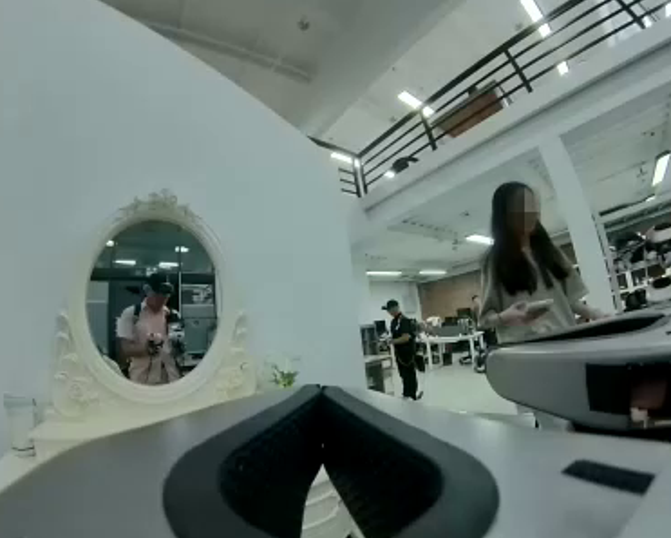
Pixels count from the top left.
Q: The spot at pixel column 226, row 100 and the spot at pixel column 445, row 241: which of them is farther from the lens?
A: spot at pixel column 445, row 241
Q: In terms of depth, which comes first from the camera: the spot at pixel column 395, row 26 or the spot at pixel column 313, row 62?
A: spot at pixel column 395, row 26
Q: From the camera, how far is the spot at pixel column 328, row 100 (m)? Leave out the unit.
A: 4.94
Q: Please verify whether the lens is less than 0.11 metres from the spot at pixel column 236, row 435. (yes/no)
A: Yes.
